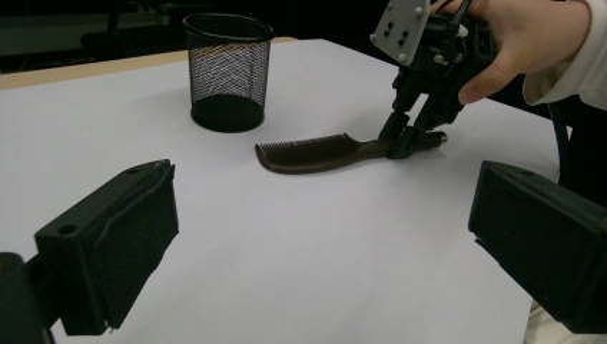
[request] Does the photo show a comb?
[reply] Yep
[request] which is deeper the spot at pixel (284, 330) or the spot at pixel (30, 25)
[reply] spot at pixel (30, 25)
